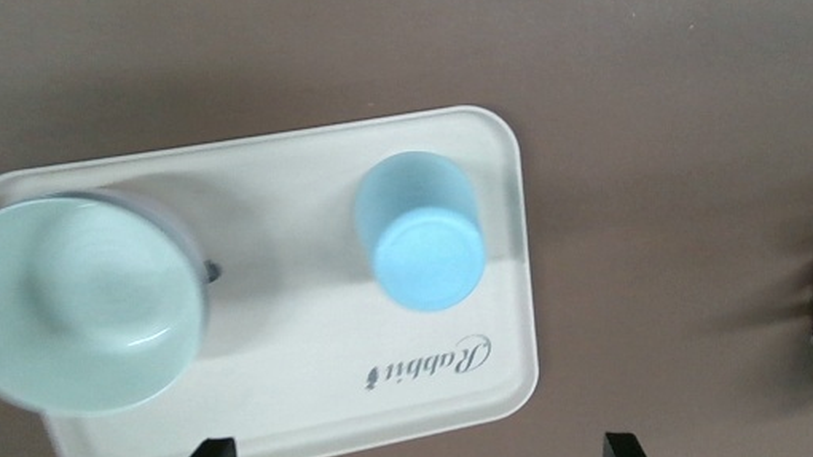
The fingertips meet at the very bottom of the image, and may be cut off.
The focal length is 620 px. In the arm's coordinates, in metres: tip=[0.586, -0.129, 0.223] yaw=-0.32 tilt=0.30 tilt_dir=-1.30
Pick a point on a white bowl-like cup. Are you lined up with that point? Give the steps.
White bowl-like cup: at (77, 290)
Going straight down, the gripper lands at: (390, 252)
Offset right in the image ≈ -0.174 m
Offset up in the image ≈ -0.037 m
Image right, in the arm's axes = (cos(yaw), sin(yaw)) = (cos(-0.32), sin(-0.32)) = (0.949, -0.315)
Image up, in the arm's axes = (-sin(yaw), cos(yaw)) = (0.315, 0.949)
Move = offset right · image right + offset up · image up = -0.174 · (0.949, -0.315) + (-0.037) · (0.315, 0.949) = (-0.177, 0.020) m
Target = tip + move = (0.586, -0.129) + (-0.177, 0.020) = (0.409, -0.109) m
Distance to move = √((-0.177)² + 0.020²) = 0.178 m
Lined up (within 0.02 m)? 0.178 ≥ 0.02, so no
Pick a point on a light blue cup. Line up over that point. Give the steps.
Light blue cup: at (416, 214)
Going straight down, the gripper lands at: (390, 252)
Offset right in the image ≈ 0.013 m
Offset up in the image ≈ 0.018 m
Image right, in the arm's axes = (cos(yaw), sin(yaw)) = (cos(-0.32), sin(-0.32)) = (0.949, -0.315)
Image up, in the arm's axes = (-sin(yaw), cos(yaw)) = (0.315, 0.949)
Move = offset right · image right + offset up · image up = 0.013 · (0.949, -0.315) + 0.018 · (0.315, 0.949) = (0.018, 0.013) m
Target = tip + move = (0.586, -0.129) + (0.018, 0.013) = (0.604, -0.116) m
Distance to move = √(0.018² + 0.013²) = 0.022 m
Lined up before the move (within 0.02 m)? 0.022 ≥ 0.02, so no
